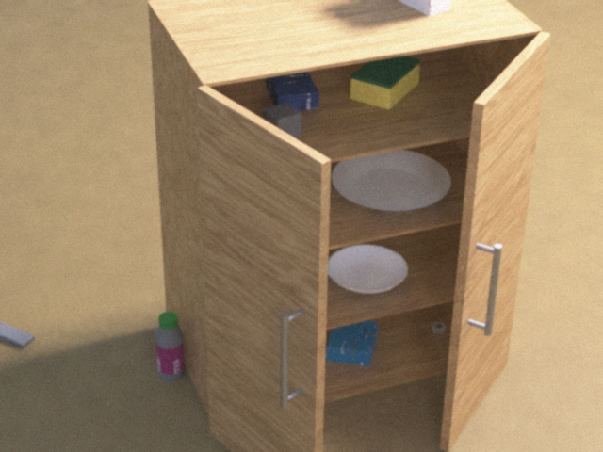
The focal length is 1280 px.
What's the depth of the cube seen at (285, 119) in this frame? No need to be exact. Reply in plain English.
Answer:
I'd say 1.8 meters.
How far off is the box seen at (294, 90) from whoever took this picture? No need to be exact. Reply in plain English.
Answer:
Maybe 1.9 meters.
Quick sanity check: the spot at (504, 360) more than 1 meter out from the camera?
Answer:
Yes.
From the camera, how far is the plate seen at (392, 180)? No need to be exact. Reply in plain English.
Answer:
It's about 2.0 meters away.
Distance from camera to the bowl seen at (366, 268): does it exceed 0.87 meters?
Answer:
Yes.
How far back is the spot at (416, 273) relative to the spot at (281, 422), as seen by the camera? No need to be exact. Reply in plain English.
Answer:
0.3 meters farther.
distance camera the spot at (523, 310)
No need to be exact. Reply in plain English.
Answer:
I'd say 2.2 meters.
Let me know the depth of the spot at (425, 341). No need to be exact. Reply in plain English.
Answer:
Close to 2.1 meters.
